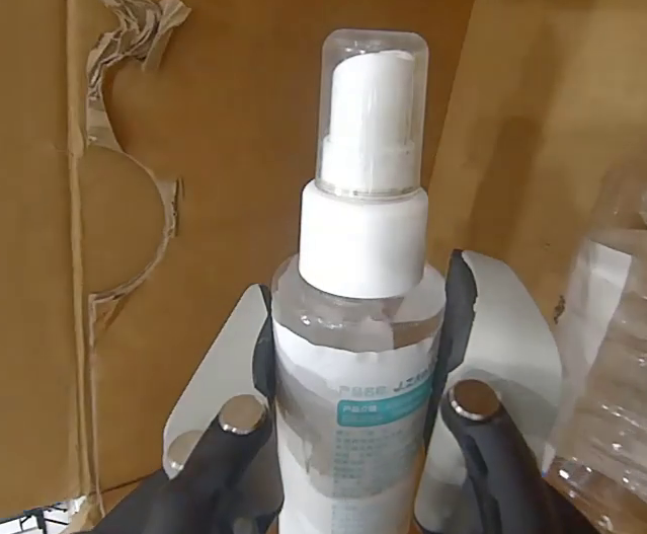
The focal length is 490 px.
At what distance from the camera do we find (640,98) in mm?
151

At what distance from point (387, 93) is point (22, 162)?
111 mm

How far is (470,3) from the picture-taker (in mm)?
202

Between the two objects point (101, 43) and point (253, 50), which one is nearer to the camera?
point (101, 43)

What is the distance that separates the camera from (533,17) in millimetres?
181

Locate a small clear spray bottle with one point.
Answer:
[358,347]

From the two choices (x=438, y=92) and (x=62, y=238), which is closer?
(x=62, y=238)

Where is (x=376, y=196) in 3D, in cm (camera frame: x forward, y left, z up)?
(8.9, -0.9, 1.2)

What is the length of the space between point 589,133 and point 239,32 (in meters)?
0.12

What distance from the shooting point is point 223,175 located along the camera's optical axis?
173mm

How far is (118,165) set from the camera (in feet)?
0.51

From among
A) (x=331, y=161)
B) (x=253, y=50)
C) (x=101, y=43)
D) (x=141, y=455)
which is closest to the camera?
(x=331, y=161)

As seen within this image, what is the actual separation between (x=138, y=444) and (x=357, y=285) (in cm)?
14.5

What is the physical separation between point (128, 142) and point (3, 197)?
0.04m

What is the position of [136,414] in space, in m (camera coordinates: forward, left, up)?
(0.187, 0.073, -0.057)

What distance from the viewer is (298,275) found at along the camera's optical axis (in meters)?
0.10

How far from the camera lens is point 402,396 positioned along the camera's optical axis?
0.10 m

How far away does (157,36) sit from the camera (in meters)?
0.15
